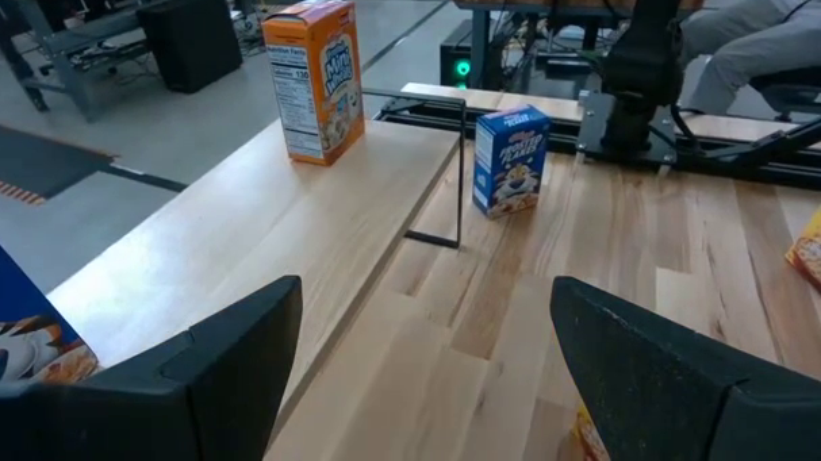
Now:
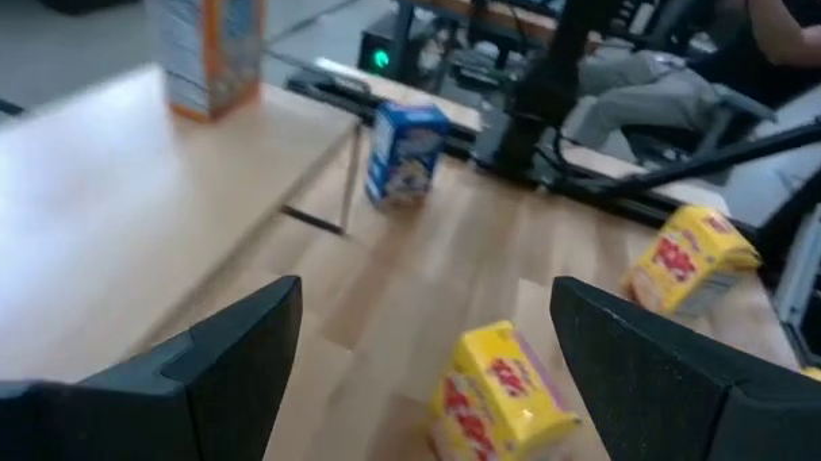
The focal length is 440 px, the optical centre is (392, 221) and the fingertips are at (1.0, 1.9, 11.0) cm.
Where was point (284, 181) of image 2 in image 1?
[404, 208]
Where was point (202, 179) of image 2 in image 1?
[330, 217]
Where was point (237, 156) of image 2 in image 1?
[354, 191]
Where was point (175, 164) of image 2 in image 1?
[304, 208]
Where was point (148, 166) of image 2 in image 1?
[283, 213]
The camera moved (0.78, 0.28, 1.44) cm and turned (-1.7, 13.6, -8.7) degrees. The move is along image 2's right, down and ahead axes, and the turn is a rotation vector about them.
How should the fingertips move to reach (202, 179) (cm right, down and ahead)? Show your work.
In image 1: (330, 217)
Lens distortion: small, but the point shifts too little to triangulate reliably
Estimated depth ~ 29.8 cm
Right of the camera = (x - centre x) * depth / focal length = (202 - 392) * 29.8 / 440 = -12.9 cm
Down from the camera = (y - centre y) * depth / focal length = (179 - 221) * 29.8 / 440 = -2.8 cm
From the fingertips = (right, down, depth) - fingertips = (-12.9, -2.8, 29.8) - (1.0, 1.9, 11.0) = (-13.9, -4.7, 18.8) cm
Would closing now pinch that exact spot? no
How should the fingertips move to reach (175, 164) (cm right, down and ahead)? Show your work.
In image 1: (304, 208)
Lens distortion: small, but the point shifts too little to triangulate reliably
Estimated depth ~ 30.4 cm
Right of the camera = (x - centre x) * depth / focal length = (175 - 392) * 30.4 / 440 = -15.0 cm
Down from the camera = (y - centre y) * depth / focal length = (164 - 221) * 30.4 / 440 = -3.9 cm
From the fingertips = (right, down, depth) - fingertips = (-15.0, -3.9, 30.4) - (1.0, 1.9, 11.0) = (-16.0, -5.8, 19.4) cm
Would closing now pinch that exact spot? no
